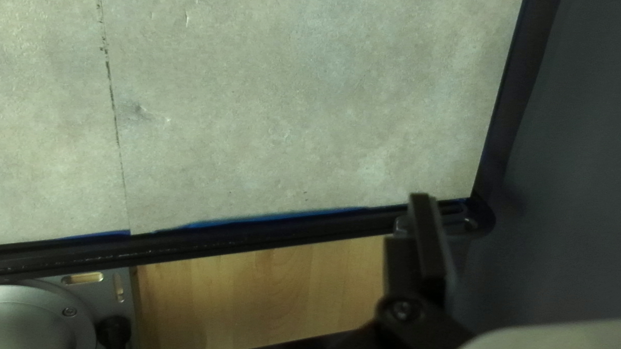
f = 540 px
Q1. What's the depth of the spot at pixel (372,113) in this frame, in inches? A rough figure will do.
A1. 17 in

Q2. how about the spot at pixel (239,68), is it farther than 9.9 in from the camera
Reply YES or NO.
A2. YES

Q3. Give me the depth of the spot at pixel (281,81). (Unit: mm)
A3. 398 mm

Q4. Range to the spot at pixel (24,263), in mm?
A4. 406 mm

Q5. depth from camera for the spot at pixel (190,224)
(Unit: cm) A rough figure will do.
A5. 44 cm

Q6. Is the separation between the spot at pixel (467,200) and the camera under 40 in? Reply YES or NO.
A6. YES

